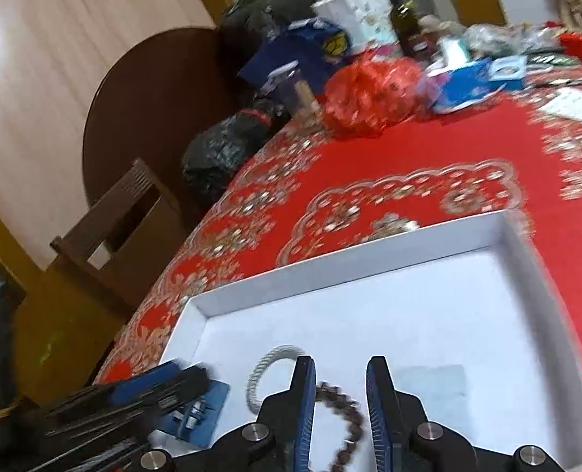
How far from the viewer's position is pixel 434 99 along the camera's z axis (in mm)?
529

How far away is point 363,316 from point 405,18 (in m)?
0.78

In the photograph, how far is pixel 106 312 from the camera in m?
0.81

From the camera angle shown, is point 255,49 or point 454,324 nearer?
point 454,324

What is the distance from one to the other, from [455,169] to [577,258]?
206 mm

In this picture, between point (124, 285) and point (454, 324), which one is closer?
point (454, 324)

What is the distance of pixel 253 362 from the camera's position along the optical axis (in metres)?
0.28

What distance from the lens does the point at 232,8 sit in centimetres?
121.3

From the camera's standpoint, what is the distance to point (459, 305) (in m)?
0.22

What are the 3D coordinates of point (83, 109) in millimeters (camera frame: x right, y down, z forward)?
(-737, -464, 958)

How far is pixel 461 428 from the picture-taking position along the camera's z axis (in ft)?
0.41

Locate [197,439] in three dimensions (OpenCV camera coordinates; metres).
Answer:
(-0.083, 0.162, 0.231)

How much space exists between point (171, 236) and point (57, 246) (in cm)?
36.3

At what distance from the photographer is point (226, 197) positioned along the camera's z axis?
0.70 m

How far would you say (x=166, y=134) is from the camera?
3.781ft

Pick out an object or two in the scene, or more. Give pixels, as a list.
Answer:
- brown bead bracelet (339,432)

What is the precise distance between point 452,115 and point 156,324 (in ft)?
1.90

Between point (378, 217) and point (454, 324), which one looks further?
point (378, 217)
